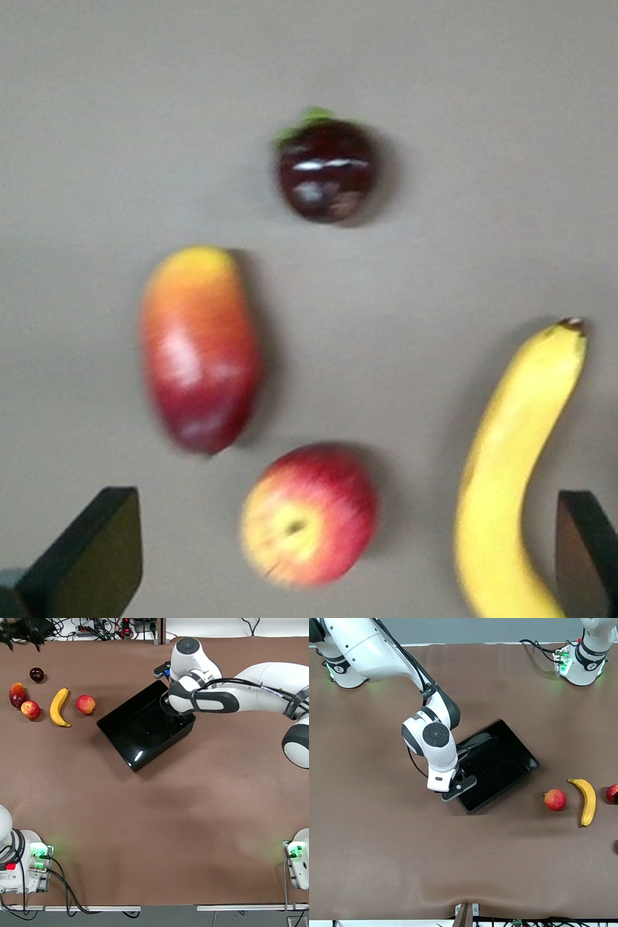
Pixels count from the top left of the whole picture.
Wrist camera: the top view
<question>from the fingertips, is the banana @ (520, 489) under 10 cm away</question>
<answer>no</answer>
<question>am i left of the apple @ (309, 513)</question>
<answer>no</answer>
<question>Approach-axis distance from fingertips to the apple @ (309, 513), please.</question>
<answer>~20.0 cm</answer>
